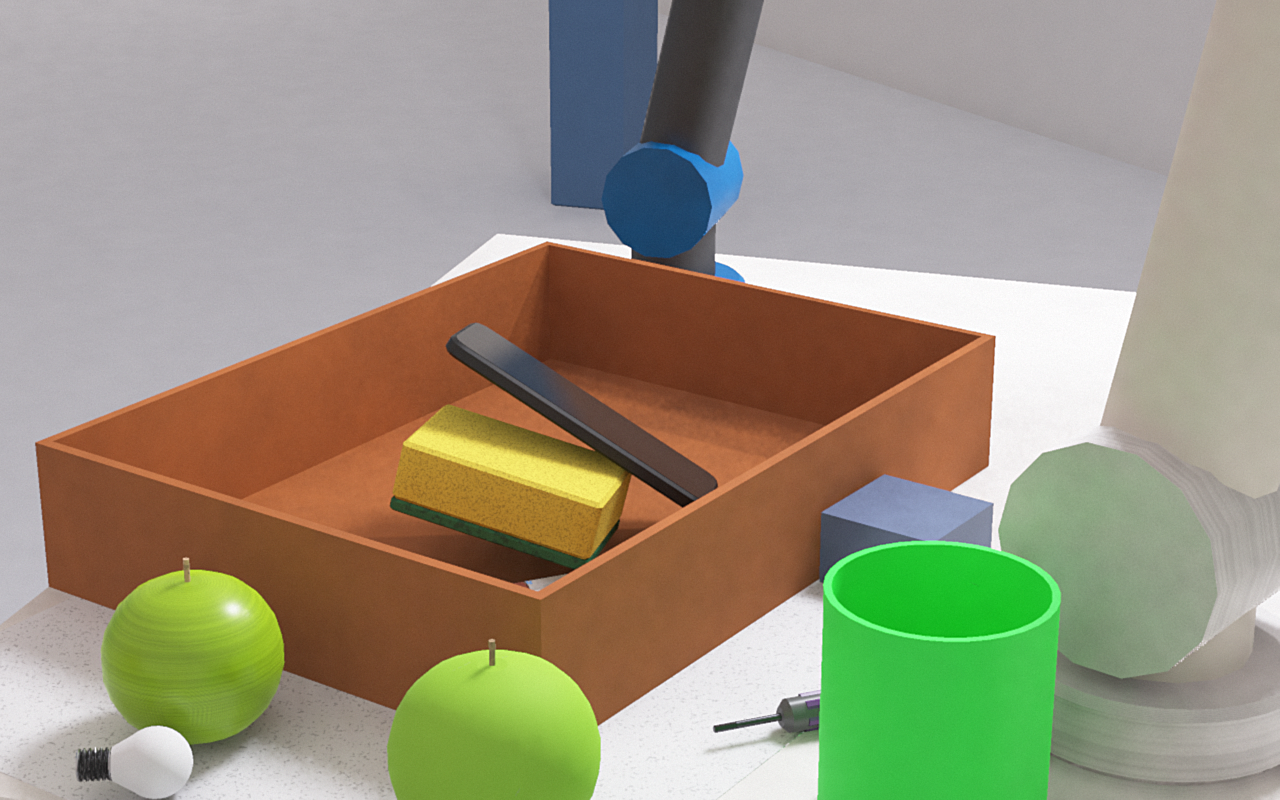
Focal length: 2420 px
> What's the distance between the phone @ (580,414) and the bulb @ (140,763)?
about 30.4 cm
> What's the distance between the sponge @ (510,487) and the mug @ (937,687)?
about 30.1 cm
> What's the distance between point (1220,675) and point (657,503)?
about 34.8 cm
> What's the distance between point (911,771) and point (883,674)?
about 4.0 cm
